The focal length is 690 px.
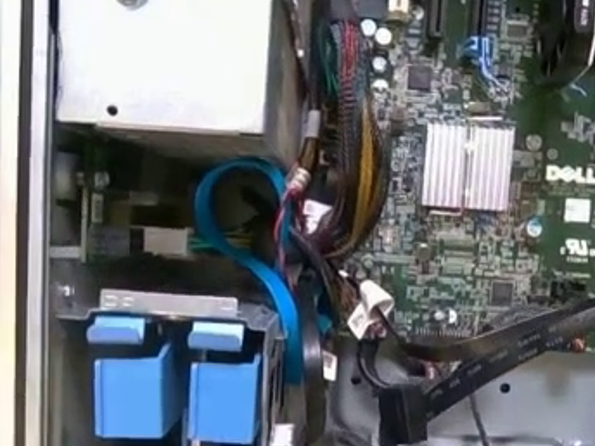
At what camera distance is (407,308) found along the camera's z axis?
34.8 centimetres

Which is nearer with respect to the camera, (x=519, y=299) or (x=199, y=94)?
(x=199, y=94)

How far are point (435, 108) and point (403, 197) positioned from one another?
0.155ft

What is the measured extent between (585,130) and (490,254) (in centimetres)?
7.9

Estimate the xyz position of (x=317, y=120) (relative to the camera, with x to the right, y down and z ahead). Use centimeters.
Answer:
(1.1, -5.1, 35.1)

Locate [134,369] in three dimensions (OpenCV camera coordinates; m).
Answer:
(-0.052, 0.047, 0.219)

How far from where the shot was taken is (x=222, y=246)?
278 mm

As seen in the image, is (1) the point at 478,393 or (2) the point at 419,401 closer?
(2) the point at 419,401

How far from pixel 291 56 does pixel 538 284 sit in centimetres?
17.4

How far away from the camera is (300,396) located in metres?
0.27

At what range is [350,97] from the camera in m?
0.28

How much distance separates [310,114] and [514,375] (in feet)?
0.58

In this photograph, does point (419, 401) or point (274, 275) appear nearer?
point (274, 275)

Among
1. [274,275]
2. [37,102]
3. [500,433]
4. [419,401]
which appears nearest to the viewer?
[37,102]

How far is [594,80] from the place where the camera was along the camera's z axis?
0.34m

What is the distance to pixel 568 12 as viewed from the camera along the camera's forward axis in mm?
283

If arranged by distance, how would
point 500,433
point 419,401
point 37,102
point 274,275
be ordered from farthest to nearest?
1. point 500,433
2. point 419,401
3. point 274,275
4. point 37,102

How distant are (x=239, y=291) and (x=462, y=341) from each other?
0.13m

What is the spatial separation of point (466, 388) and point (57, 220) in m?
0.21

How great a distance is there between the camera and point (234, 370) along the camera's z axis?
21.8 cm

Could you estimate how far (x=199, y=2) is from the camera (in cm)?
21.0

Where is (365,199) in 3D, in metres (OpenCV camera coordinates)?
(0.028, -0.009, 0.281)

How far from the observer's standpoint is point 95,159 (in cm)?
23.9
